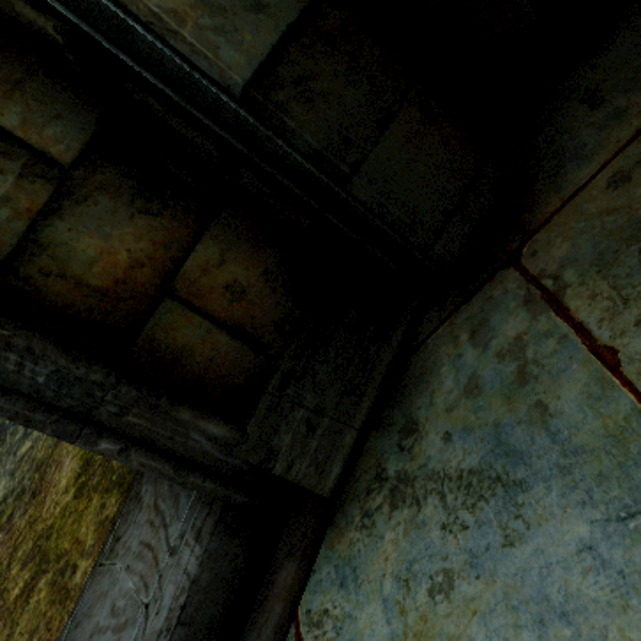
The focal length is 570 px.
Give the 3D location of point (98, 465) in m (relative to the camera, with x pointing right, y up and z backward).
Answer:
(-1.41, -0.90, -4.03)

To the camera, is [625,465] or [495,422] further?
[495,422]

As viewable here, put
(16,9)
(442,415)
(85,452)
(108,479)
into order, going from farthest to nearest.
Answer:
1. (85,452)
2. (108,479)
3. (442,415)
4. (16,9)

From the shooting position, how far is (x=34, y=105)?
1.52 meters

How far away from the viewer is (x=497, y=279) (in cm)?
173

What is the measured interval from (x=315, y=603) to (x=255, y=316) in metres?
0.84

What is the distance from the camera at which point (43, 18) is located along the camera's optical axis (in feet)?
4.28

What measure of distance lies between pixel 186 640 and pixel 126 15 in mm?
1684

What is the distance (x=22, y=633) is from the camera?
3.69 m

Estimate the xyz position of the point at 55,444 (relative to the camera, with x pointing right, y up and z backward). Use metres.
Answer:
(-2.03, -0.92, -4.86)

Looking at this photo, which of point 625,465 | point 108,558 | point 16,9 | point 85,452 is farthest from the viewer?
point 85,452

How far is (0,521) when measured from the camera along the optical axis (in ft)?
16.2

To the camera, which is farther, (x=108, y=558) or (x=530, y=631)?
(x=108, y=558)

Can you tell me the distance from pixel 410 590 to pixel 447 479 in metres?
0.27

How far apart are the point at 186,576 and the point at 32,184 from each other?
47.1 inches

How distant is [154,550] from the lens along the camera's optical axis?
6.56 ft

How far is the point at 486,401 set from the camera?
60.7 inches

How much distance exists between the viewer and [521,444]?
1393 millimetres

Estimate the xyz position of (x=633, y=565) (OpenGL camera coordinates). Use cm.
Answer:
(60, -46, -108)

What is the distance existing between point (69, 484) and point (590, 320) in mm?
3838

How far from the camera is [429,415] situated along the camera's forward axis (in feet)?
5.53

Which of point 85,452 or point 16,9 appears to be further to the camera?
point 85,452

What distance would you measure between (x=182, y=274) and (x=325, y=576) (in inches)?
38.0
